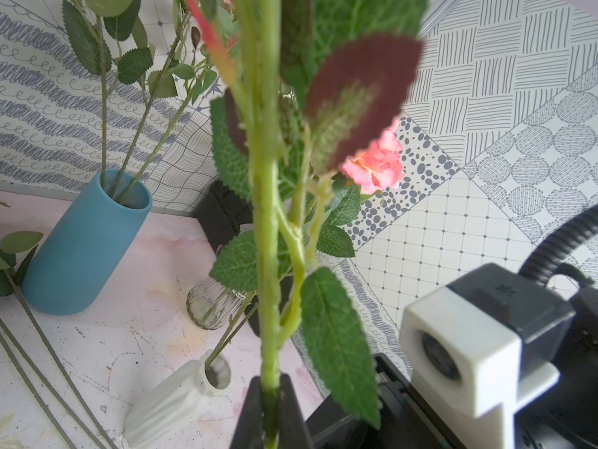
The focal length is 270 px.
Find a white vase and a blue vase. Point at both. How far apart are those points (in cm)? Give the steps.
White vase: at (174, 404), depth ≈ 32.4 cm
Blue vase: at (80, 254), depth ≈ 34.0 cm
Gap across the image ≈ 20.7 cm
Depth gap = 34.0 - 32.4 = 1.6 cm
Distance = √(gap across the image² + depth gap²) = √(20.7² + 1.6²) = 20.8 cm
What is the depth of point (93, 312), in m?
0.442
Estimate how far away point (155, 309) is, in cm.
53.0
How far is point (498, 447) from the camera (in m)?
0.105
